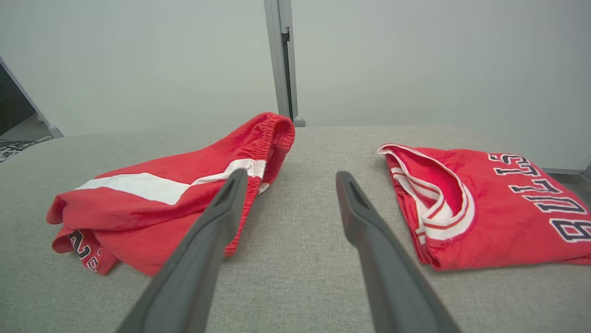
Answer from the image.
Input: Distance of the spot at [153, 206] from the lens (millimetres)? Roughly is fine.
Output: 223 millimetres
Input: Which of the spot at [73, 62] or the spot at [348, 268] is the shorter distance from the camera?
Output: The spot at [348, 268]
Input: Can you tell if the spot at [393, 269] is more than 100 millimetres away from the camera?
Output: No
